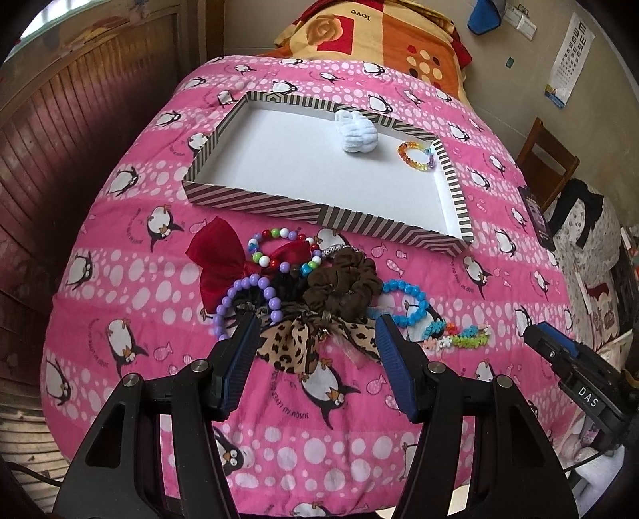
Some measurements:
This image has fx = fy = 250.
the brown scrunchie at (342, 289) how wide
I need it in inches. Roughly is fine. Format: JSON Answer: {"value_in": 2}
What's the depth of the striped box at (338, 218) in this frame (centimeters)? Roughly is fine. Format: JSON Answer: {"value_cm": 24}
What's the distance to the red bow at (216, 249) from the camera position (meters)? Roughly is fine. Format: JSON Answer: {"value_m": 0.20}
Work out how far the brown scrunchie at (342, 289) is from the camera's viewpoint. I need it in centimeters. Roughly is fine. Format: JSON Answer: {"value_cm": 20}
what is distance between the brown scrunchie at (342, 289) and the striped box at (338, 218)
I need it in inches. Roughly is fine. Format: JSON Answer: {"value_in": 3}
